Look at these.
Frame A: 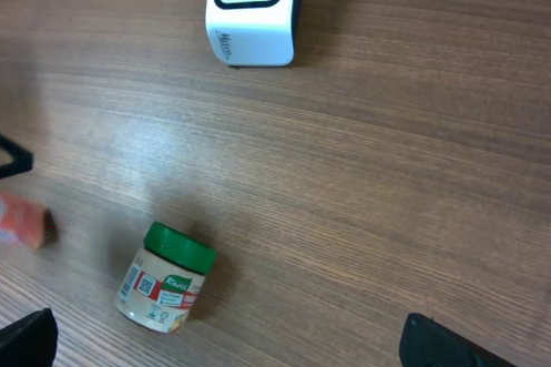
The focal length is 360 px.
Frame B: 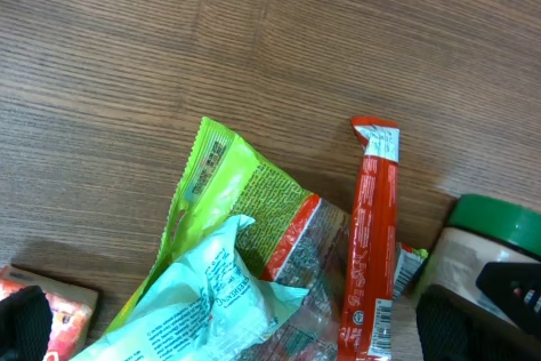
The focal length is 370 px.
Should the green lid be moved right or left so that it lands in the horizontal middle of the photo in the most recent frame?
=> left
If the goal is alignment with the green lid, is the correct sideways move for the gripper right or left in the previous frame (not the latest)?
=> left
